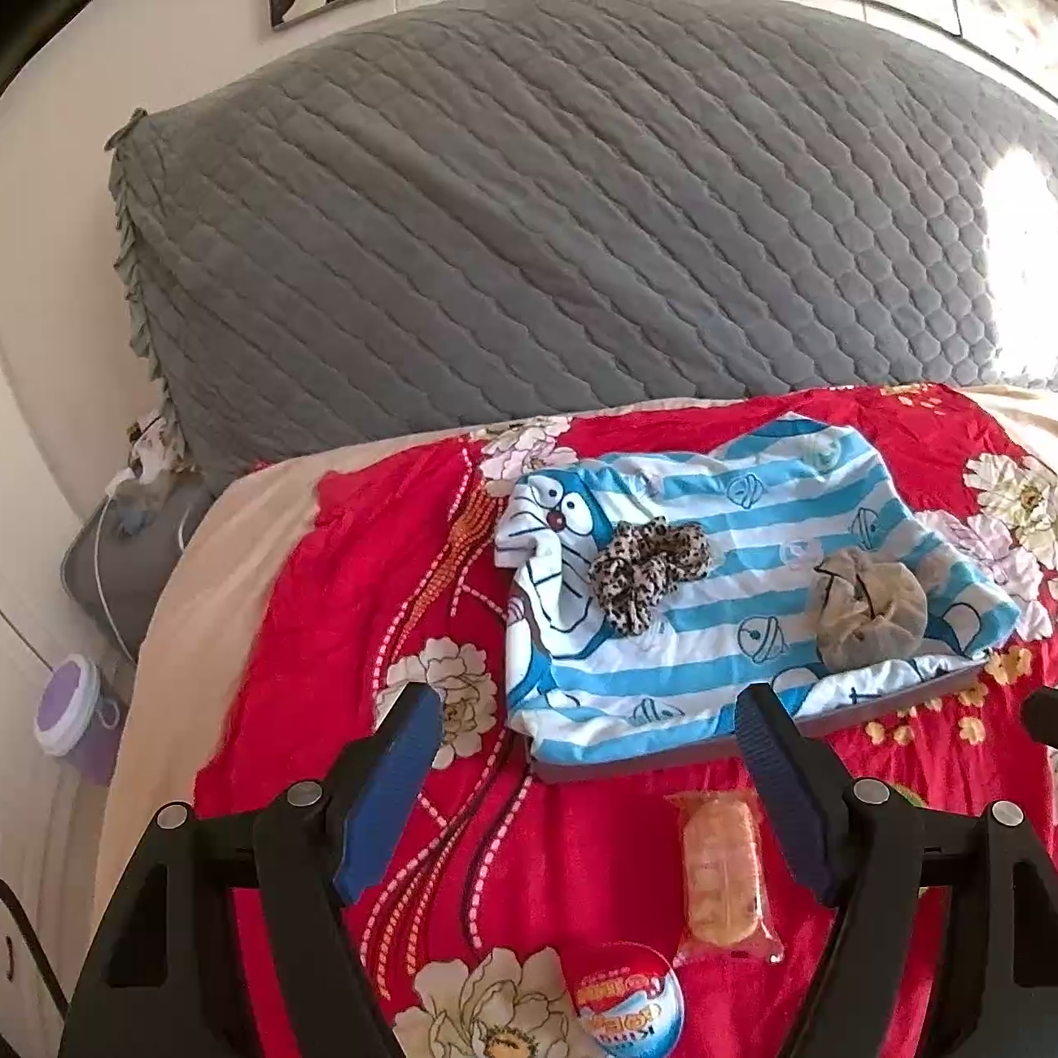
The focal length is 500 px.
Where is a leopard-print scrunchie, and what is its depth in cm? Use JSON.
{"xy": [646, 569], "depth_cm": 34.6}
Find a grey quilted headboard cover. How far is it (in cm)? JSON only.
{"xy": [601, 203], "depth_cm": 46.8}
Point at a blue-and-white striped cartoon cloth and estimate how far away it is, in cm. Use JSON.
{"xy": [764, 520], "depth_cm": 41.1}
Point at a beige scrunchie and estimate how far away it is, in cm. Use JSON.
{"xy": [870, 605], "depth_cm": 29.3}
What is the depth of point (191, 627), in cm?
38.6
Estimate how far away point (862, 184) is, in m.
0.450
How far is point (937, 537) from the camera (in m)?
0.313
